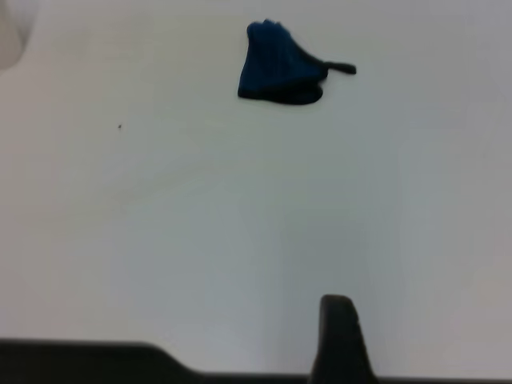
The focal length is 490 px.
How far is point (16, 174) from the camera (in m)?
0.558
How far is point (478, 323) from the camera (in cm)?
47.4
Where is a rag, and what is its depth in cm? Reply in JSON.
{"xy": [275, 64], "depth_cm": 62.3}
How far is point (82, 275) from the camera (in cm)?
50.0
